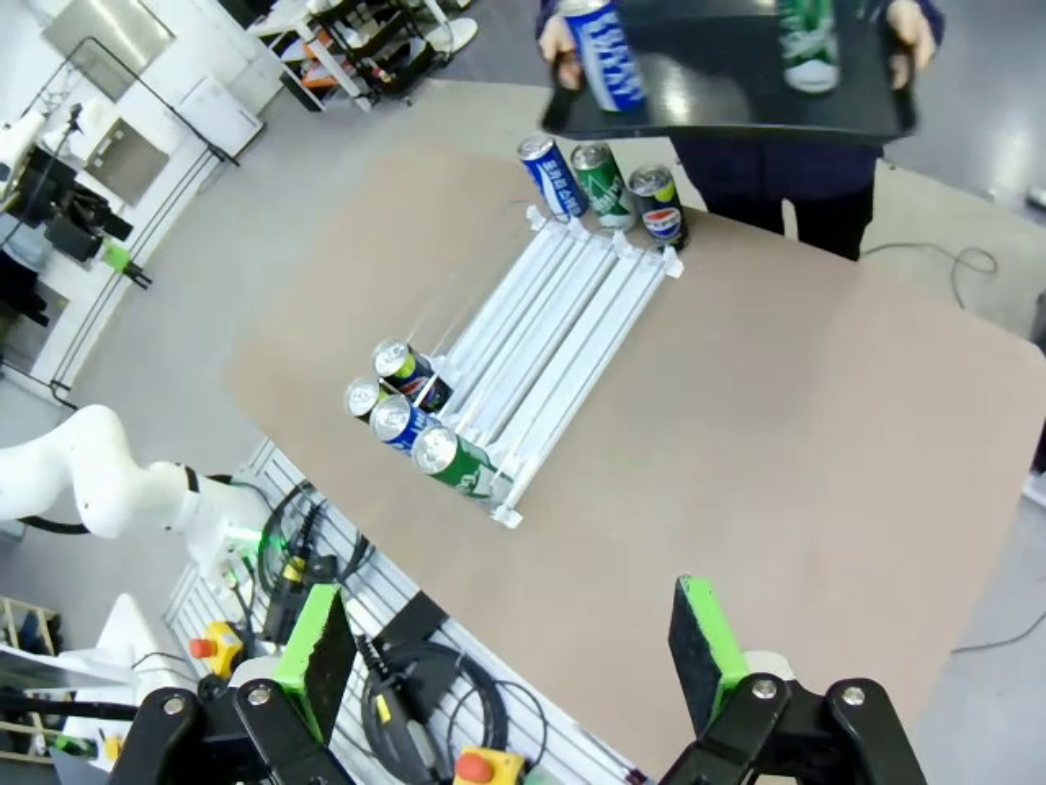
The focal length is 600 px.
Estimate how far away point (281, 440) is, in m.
0.891
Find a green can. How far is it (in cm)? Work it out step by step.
Position in the image: (442, 453)
Edge pixels: (450, 484), (475, 445)
Size in pixels = sqrt((475 - 450)^2 + (484 - 445)^2) = 46 px
Real size: about 4.6 cm
Distance from the camera = focal length * real size / size in pixels = 600 * 4.6 / 46 = 60.0 cm
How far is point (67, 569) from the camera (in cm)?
276.9
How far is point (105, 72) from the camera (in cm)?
279.9
